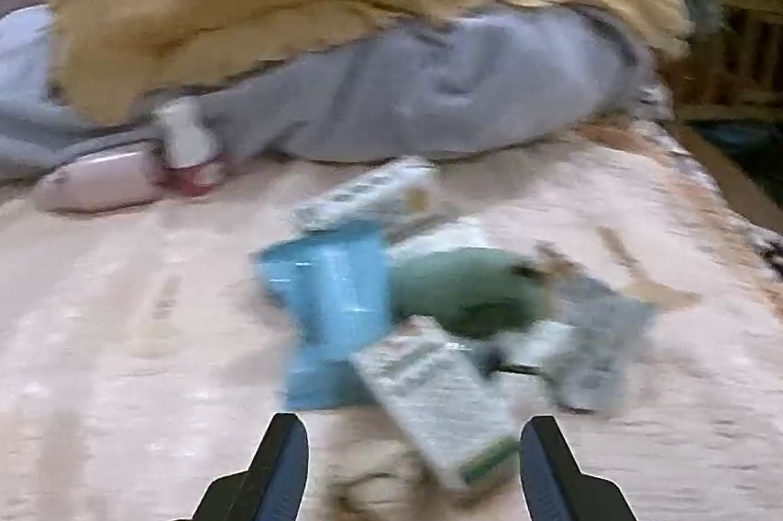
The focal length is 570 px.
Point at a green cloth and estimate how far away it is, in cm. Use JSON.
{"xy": [473, 290], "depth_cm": 33.6}
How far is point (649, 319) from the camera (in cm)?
30.6
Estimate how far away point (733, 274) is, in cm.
38.9
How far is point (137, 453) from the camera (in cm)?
33.8
